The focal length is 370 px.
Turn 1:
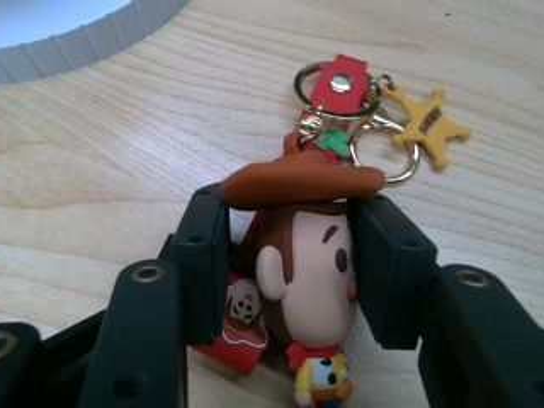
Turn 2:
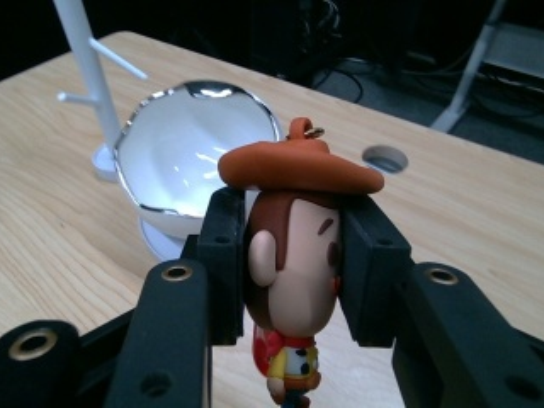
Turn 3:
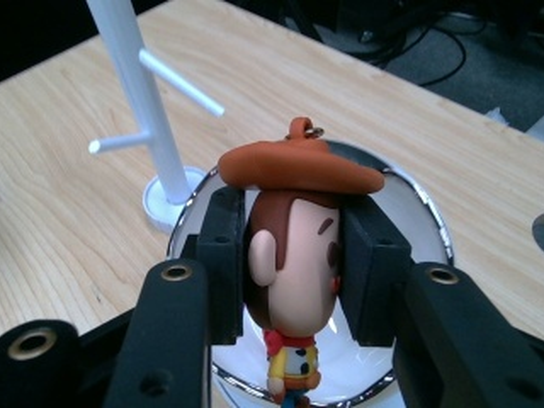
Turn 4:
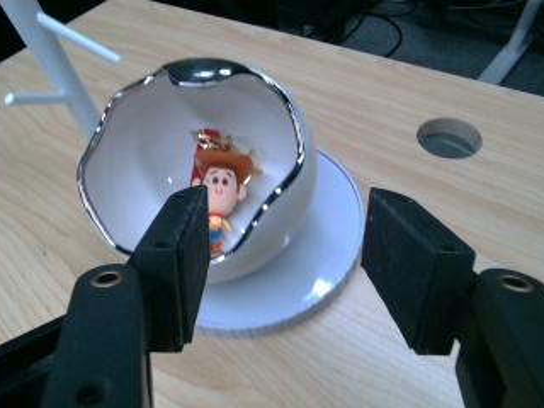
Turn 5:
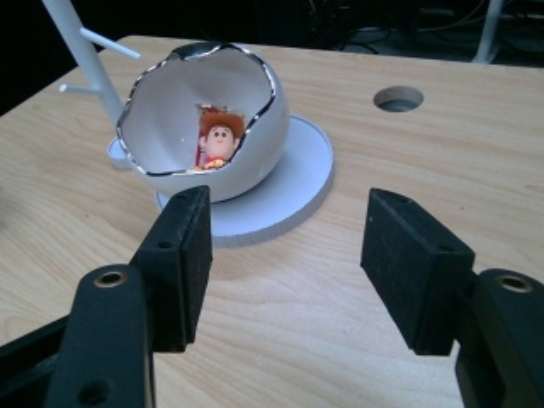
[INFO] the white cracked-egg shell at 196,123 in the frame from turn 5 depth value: 13.7 inches
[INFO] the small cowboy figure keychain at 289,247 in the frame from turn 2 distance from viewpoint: 3.4 inches
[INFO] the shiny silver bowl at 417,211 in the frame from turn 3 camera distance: 6.8 inches
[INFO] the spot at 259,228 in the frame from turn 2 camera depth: 3.5 inches
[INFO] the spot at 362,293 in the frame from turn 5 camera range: 9.9 inches
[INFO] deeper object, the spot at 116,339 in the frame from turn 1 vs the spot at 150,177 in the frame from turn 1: the spot at 150,177 in the frame from turn 1
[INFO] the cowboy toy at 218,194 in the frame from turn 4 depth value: 9.4 inches
